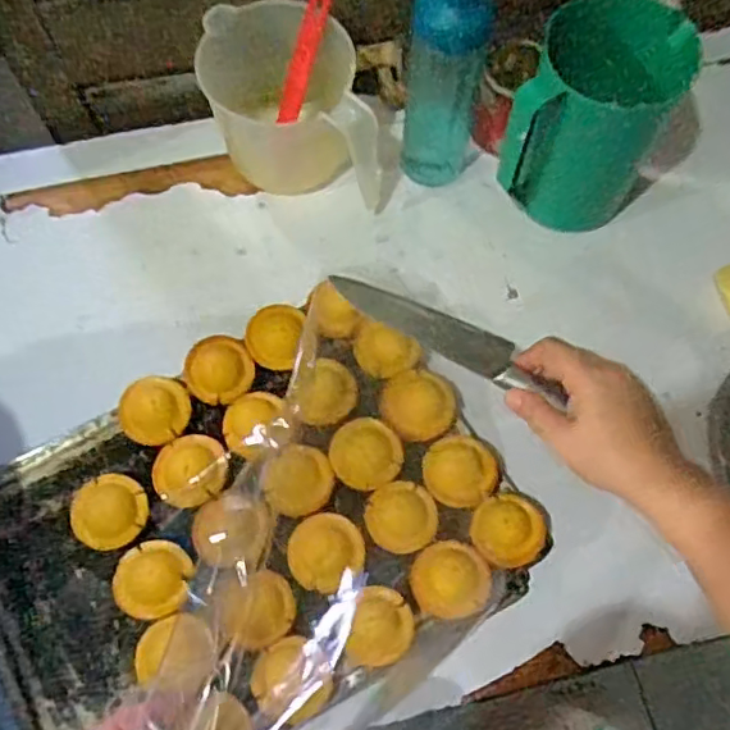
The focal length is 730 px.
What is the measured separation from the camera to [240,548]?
24.00 inches

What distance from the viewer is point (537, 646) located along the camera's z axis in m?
0.640

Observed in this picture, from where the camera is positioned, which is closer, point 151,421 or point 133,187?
point 151,421

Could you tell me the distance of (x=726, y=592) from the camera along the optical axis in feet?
1.423

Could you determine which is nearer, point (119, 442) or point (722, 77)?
point (119, 442)

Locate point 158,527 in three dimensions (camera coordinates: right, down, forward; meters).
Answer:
(-0.179, 0.140, 0.629)

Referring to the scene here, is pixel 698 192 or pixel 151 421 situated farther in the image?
pixel 698 192

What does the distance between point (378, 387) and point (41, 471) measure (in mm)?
322

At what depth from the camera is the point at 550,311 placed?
74.4 centimetres

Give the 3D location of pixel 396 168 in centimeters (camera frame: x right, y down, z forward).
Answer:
(3.4, -21.6, 79.6)

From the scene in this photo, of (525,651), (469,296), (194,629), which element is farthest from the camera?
(469,296)

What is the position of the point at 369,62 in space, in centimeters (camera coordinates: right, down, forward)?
(0.5, -33.1, 79.3)

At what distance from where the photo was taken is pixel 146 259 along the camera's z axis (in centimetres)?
76.9

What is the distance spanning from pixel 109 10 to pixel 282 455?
0.473 m

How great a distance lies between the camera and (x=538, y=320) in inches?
29.09

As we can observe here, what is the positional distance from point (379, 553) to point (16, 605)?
1.036 ft

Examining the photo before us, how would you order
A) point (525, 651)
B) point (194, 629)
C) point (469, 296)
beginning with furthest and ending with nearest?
1. point (469, 296)
2. point (525, 651)
3. point (194, 629)

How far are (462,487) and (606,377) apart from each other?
0.585 ft

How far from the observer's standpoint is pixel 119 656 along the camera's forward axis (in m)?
0.604

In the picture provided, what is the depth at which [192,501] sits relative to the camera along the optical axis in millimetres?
627

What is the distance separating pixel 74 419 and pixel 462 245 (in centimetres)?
43.2

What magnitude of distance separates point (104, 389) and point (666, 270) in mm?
596

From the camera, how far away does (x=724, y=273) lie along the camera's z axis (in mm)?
756
